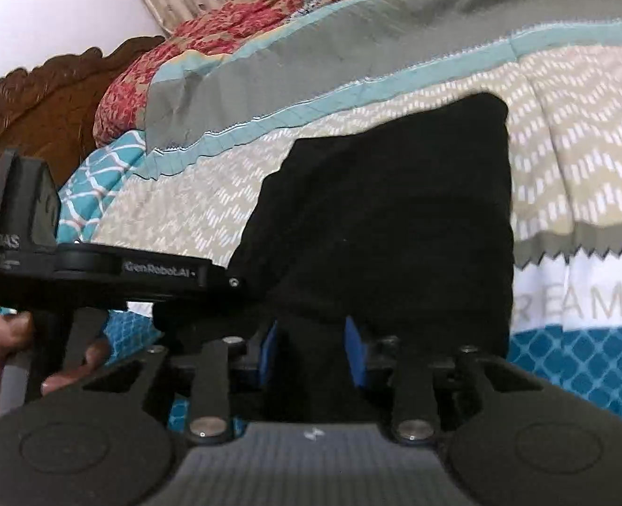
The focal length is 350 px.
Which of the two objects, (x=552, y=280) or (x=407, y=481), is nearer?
(x=407, y=481)

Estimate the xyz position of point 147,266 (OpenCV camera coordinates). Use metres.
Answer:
(-0.078, 0.007, 0.155)

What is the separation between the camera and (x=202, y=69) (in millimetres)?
784

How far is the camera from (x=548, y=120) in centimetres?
21.5

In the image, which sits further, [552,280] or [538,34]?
[538,34]

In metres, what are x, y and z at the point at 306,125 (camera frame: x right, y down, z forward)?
(-0.006, -0.175, 0.464)

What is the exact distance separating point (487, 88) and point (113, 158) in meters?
0.834

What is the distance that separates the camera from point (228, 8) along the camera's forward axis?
0.989 meters

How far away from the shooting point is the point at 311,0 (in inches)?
31.22

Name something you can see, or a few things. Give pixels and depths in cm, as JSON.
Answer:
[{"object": "red patterned quilt", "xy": [206, 49], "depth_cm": 86.0}, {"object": "carved wooden headboard", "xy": [37, 115], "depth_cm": 83.1}]

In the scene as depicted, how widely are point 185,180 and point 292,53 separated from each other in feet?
1.093

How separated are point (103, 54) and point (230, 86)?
859 mm

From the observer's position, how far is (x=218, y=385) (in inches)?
2.80

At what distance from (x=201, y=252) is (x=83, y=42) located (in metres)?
1.289

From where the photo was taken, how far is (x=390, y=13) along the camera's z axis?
49.9cm

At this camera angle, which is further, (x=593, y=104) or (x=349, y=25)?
(x=349, y=25)

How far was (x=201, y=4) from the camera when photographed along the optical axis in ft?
3.869

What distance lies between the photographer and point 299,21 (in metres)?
0.633
